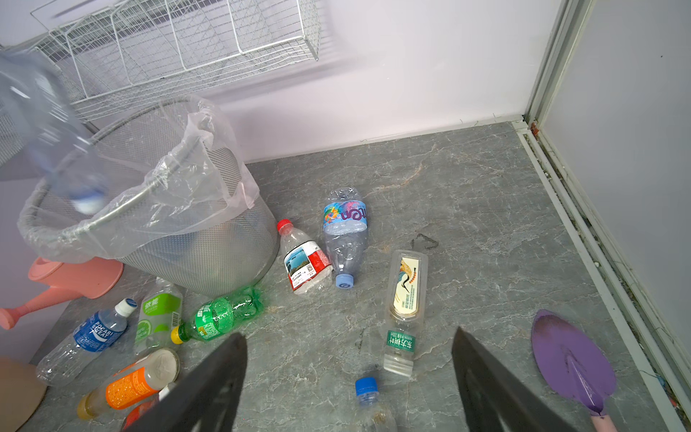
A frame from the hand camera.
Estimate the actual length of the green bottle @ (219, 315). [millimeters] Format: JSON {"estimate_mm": 165}
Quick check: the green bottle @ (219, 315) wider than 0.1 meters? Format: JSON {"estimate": false}
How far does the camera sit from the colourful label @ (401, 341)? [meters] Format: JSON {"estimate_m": 0.341}
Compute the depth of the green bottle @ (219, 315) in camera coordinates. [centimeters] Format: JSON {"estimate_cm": 41.8}
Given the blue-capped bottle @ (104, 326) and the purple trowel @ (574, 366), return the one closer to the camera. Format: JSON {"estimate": "purple trowel"}
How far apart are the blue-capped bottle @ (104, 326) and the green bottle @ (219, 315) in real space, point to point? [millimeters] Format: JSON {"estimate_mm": 264}
